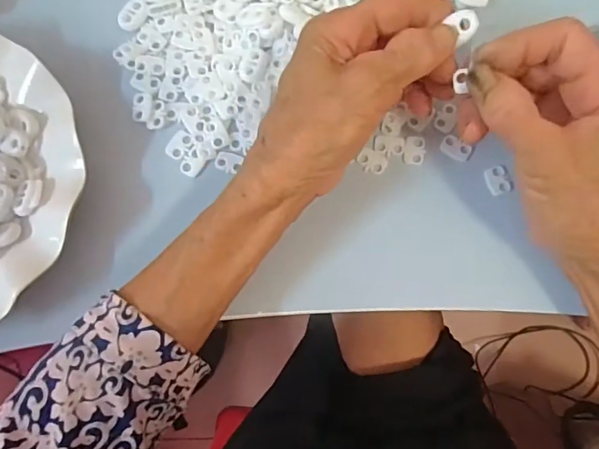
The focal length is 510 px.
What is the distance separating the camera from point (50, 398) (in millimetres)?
240

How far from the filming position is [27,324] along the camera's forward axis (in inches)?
11.63

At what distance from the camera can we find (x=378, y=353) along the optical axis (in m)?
0.431

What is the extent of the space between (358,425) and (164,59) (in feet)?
1.084

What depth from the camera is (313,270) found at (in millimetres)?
305

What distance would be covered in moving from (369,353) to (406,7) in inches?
11.13

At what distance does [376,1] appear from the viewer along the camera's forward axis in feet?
0.817

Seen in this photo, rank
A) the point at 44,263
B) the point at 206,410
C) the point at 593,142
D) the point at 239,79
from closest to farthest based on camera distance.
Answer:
1. the point at 593,142
2. the point at 44,263
3. the point at 239,79
4. the point at 206,410

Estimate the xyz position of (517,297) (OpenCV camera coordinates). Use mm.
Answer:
(129, 43, 293)

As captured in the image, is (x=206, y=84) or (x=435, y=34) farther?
(x=206, y=84)

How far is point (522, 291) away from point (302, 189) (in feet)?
0.489

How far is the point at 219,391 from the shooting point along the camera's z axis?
97.3 centimetres

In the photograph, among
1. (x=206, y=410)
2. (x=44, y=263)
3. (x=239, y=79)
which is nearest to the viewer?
(x=44, y=263)

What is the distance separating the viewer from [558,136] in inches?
9.03

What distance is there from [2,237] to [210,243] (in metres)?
0.127

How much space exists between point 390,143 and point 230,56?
0.112m

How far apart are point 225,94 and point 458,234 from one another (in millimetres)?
165

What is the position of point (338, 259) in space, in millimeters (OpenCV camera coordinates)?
(24, 22, 307)

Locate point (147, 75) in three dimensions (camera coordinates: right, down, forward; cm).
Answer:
(-9.4, -9.2, 32.2)

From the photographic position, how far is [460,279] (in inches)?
11.86

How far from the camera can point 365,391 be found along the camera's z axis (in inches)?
17.55

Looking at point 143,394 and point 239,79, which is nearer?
point 143,394

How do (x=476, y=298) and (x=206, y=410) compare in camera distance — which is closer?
(x=476, y=298)
